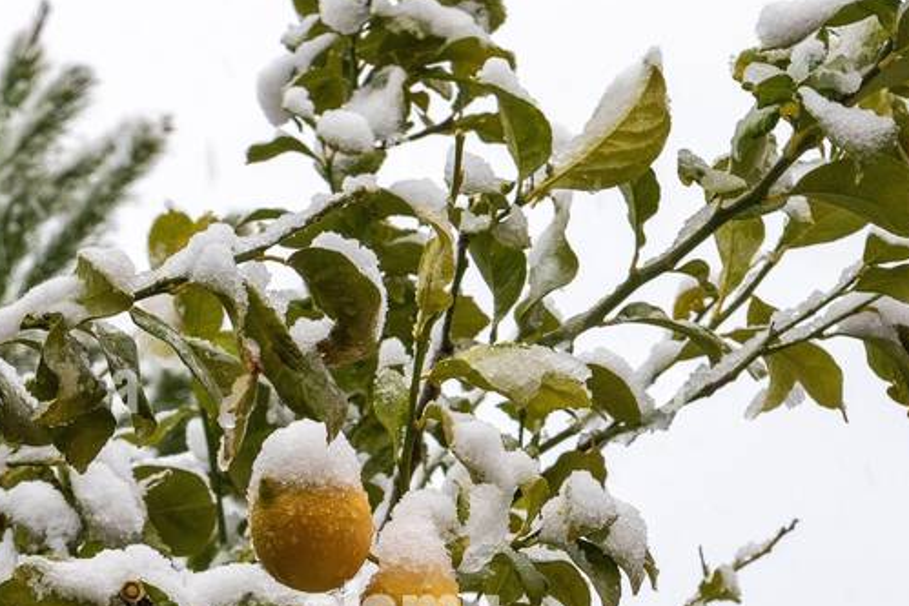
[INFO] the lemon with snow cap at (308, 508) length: 0.09 m
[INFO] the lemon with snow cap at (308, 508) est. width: 0.06 m
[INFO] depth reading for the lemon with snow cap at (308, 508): 1.48 m
